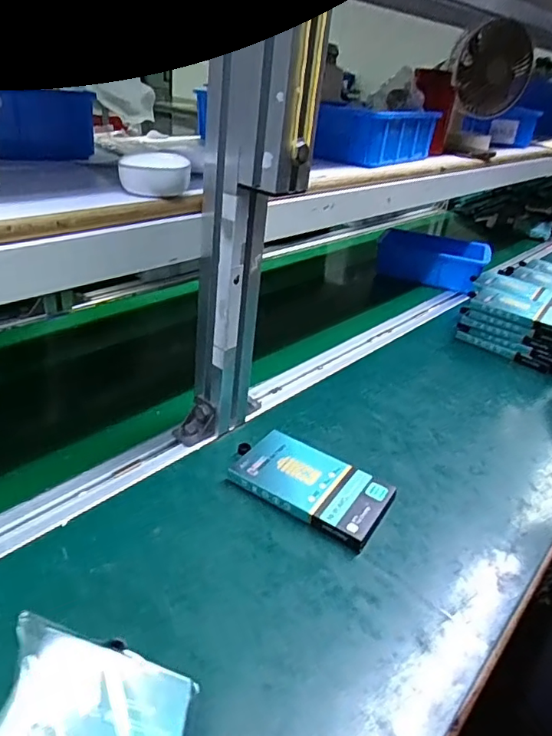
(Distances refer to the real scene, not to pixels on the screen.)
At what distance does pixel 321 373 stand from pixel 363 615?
0.340m

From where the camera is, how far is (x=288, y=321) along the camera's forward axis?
1400 millimetres

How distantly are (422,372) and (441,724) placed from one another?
0.443 m

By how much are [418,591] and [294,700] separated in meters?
0.133

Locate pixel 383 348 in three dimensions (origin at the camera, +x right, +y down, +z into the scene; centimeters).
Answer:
(15.5, -2.8, 77.0)

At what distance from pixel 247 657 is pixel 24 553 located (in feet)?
0.598

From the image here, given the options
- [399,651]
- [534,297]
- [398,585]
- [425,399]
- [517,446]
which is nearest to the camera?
[399,651]

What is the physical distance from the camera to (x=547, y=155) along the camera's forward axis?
41.73 inches

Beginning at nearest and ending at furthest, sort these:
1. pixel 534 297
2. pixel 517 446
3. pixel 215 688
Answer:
pixel 215 688 → pixel 517 446 → pixel 534 297

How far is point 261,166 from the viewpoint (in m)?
0.397

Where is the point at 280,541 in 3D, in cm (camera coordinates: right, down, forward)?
(0.3, 14.2, 43.9)

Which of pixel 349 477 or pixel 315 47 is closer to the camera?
pixel 315 47

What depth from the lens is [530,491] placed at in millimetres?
527

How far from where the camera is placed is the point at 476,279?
0.844 meters

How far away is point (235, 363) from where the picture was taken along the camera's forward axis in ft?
1.714

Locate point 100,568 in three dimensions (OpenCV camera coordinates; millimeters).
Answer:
(-131, 150, 402)

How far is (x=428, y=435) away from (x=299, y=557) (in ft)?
0.775

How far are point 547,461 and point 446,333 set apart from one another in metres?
0.290

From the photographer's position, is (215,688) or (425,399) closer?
(215,688)

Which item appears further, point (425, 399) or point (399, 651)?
point (425, 399)

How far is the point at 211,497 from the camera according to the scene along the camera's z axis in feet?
1.560

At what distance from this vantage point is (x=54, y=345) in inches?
29.96

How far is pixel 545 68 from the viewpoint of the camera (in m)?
2.364
